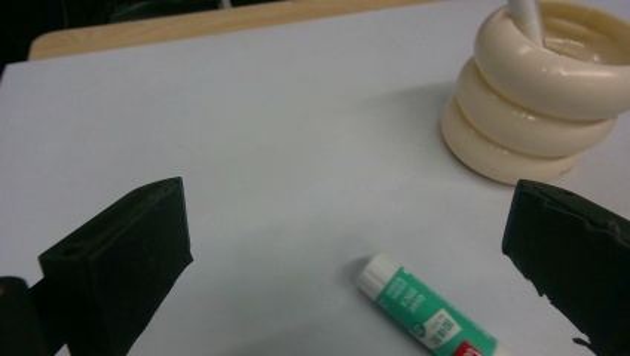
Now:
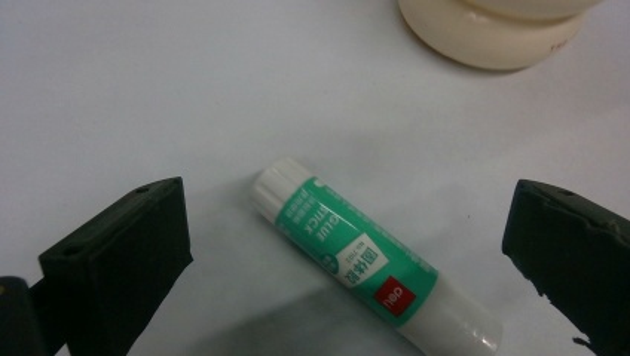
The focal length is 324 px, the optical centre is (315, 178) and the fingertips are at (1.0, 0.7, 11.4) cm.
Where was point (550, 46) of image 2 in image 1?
[559, 172]
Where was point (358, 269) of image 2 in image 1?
[440, 334]
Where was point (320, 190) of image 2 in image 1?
[408, 276]
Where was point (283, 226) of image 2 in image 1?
[383, 301]
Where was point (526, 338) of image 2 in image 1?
out of view
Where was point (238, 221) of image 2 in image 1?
[344, 296]
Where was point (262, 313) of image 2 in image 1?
out of view
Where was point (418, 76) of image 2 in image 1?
[463, 190]
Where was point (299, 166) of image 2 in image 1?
[391, 259]
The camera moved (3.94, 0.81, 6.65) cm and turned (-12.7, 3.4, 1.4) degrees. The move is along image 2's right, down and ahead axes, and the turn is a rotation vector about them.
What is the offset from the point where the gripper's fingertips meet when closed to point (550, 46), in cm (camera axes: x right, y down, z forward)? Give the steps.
In image 1: (559, 172)
Lens distortion: small
With the camera's turn undone = (559, 172) rotated by (12.7, -3.4, -1.4) degrees = (536, 95)
Parallax in y = 95 − 46 = 49 px
Pixels from centre = 95 − 178 = -83 px
Depth = (focal length × move down − pixels from centre × move ahead) ÷ parallax = (324 × 0.81 − (-83) × 6.65) ÷ 49 = (262.44 − (-551.95)) ÷ 49 = 814.39 ÷ 49 = 16.6 cm
Right of the camera ≈ 12.2 cm
Down from the camera ≈ -6.8 cm
Offset = (right, down, depth) − fingertips = (12.2, -6.8, 16.6) − (1.0, 0.7, 11.4) = (11.2, -7.5, 5.2) cm
Between the fingers? no
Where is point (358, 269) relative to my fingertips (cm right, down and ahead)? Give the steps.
In image 1: (440, 334)
Lens distortion: small
With the camera's turn undone = (440, 334) rotated by (12.7, -3.4, -1.4) degrees = (413, 248)
Parallax in x = 413 − 358 = 55 px
Pixels from centre = 413 − 315 = 98 px
Depth = (focal length × move right − pixels from centre × move ahead) ÷ parallax = (324 × 3.94 − 98 × 6.65) ÷ 55 = (1276.56 − 651.7) ÷ 55 = 624.86 ÷ 55 = 11.4 cm
Right of the camera = (x − centre x) × depth ÷ focal length = (358 − 315) × 11.4 ÷ 324 = 1.5 cm
Down from the camera = (y − centre y) × depth ÷ focal length = (269 − 178) × 11.4 ÷ 324 = 3.2 cm
Offset = (right, down, depth) − fingertips = (1.5, 3.2, 11.4) − (1.0, 0.7, 11.4) = (0.5, 2.5, 0.0) cm
Between the fingers? no
